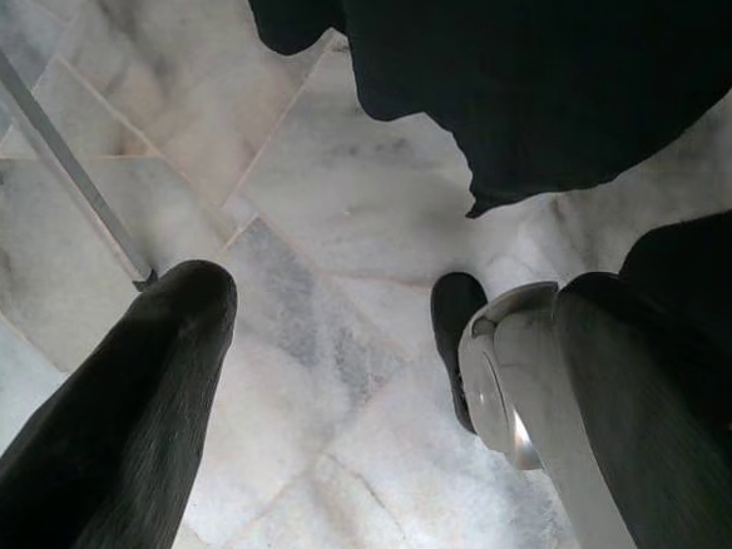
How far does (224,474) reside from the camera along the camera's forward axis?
0.612m

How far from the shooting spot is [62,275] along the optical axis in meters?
0.622

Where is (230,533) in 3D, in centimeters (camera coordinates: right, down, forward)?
(-16.9, 32.2, 61.6)

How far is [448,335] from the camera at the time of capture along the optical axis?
0.561m

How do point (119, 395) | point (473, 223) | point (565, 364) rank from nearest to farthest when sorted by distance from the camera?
point (119, 395), point (565, 364), point (473, 223)

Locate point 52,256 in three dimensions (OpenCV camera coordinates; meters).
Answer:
(-0.397, -0.023, 0.622)

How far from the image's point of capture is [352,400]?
597 mm

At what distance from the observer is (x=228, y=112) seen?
0.603m

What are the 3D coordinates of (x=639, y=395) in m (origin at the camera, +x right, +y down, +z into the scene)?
(0.040, 0.018, 0.073)

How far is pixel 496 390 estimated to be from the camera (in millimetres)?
261

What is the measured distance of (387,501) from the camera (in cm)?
59.7

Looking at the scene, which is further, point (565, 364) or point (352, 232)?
point (352, 232)

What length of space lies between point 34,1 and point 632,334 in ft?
2.595

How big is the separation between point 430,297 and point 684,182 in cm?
31.3

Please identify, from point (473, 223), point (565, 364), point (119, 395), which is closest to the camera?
point (119, 395)

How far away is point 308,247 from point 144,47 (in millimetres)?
322

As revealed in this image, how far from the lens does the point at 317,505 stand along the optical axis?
1.985ft

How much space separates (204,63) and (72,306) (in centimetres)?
34.5

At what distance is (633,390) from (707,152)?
2.015 ft

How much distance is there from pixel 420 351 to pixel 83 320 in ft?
1.385

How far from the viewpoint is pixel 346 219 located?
23.44 inches

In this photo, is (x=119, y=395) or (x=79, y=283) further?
(x=79, y=283)
